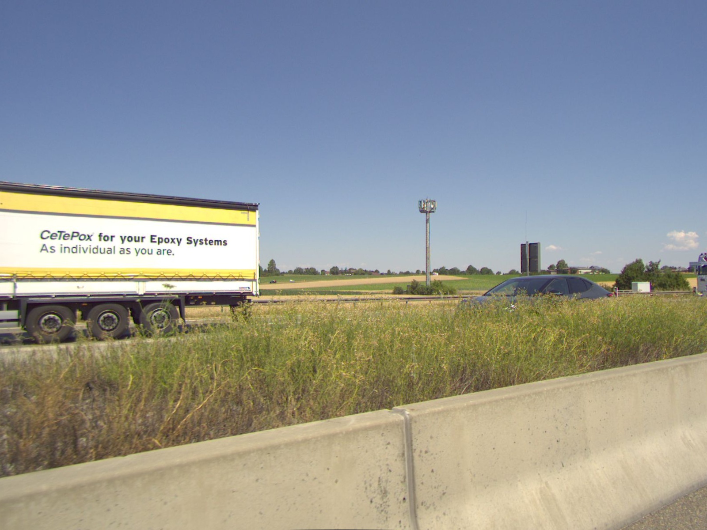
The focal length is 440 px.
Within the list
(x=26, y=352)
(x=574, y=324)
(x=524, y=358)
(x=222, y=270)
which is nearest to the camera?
(x=524, y=358)

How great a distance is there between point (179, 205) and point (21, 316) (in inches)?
220

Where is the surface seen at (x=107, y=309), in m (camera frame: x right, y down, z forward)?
(-7.37, 1.28, 12.87)

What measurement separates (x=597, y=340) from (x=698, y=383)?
2.57 ft

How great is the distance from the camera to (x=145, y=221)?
40.4 ft

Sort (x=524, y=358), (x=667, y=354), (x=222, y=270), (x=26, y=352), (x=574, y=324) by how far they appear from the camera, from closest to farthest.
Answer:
(x=524, y=358) < (x=667, y=354) < (x=574, y=324) < (x=26, y=352) < (x=222, y=270)

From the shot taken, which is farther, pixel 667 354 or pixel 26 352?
pixel 26 352

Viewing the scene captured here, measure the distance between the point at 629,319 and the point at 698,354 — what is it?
930mm

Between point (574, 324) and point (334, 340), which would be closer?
point (334, 340)

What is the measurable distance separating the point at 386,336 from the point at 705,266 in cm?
4390

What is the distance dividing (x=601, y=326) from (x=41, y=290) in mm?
12334

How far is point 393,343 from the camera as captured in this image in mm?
3487

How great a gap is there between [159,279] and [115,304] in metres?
10.4

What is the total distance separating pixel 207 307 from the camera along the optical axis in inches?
144

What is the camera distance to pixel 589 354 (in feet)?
12.3

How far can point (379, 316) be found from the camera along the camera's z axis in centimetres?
442

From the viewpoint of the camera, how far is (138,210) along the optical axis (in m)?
12.3

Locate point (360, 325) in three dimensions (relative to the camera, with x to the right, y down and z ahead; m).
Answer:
(0.06, 0.51, 3.76)

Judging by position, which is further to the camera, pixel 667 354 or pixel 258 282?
pixel 258 282

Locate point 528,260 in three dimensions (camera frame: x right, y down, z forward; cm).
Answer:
(1540, -40, 3868)

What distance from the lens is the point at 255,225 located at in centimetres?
1407

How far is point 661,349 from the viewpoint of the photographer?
12.4ft

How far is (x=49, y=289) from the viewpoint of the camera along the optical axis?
1103 centimetres
